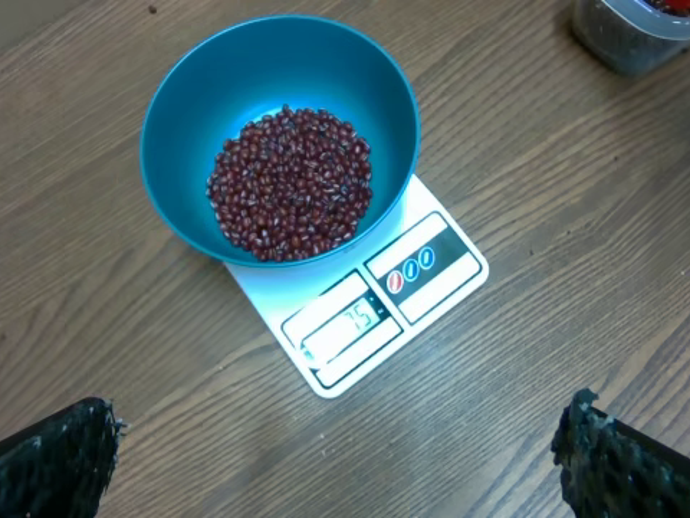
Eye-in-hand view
The spot at pixel [6, 205] and the spot at pixel [627, 409] differ in depth, and the closer of them is the spot at pixel [627, 409].
The spot at pixel [268, 318] lies at roughly 328 mm from the camera.
The spot at pixel [186, 212] appears at a camera distance of 302 mm.
The real-world distance between the spot at pixel [186, 212] and the spot at pixel [6, 205] is approximately 205 mm.
